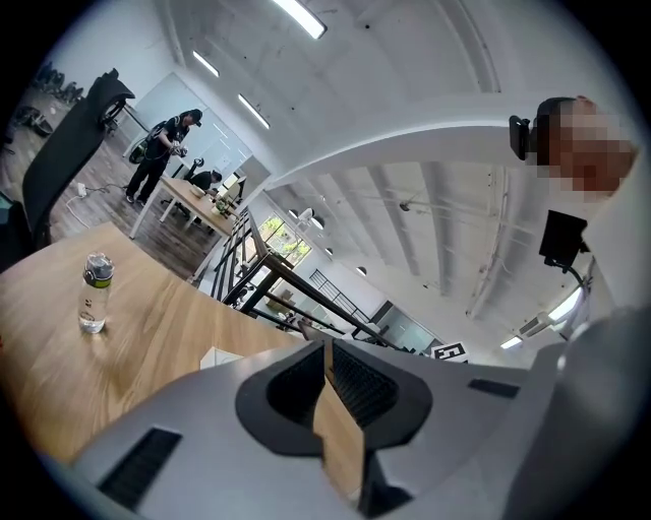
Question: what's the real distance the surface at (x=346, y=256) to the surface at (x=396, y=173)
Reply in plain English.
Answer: In the real scene, the surface at (x=346, y=256) and the surface at (x=396, y=173) are separated by 461 cm, point to point.

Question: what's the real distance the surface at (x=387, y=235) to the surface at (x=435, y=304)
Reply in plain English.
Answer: In the real scene, the surface at (x=387, y=235) and the surface at (x=435, y=304) are separated by 326 cm, point to point.

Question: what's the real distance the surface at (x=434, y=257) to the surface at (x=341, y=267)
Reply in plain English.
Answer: In the real scene, the surface at (x=434, y=257) and the surface at (x=341, y=267) are separated by 393 cm, point to point.

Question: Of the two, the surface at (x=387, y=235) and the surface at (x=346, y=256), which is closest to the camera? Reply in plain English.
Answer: Weighing the surface at (x=387, y=235) against the surface at (x=346, y=256) for camera distance, the nearer is the surface at (x=387, y=235).

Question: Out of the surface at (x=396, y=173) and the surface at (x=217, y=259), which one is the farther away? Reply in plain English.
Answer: Between the surface at (x=396, y=173) and the surface at (x=217, y=259), the object deeper in the scene is the surface at (x=396, y=173).

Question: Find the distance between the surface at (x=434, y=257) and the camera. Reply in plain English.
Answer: From the lens, the surface at (x=434, y=257) is about 386 cm away.

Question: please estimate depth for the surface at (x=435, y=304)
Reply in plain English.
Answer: The picture puts the surface at (x=435, y=304) at a depth of 501 cm.

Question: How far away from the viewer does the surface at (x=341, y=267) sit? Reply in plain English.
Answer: Along the camera's viewing axis, the surface at (x=341, y=267) is 692 cm out.

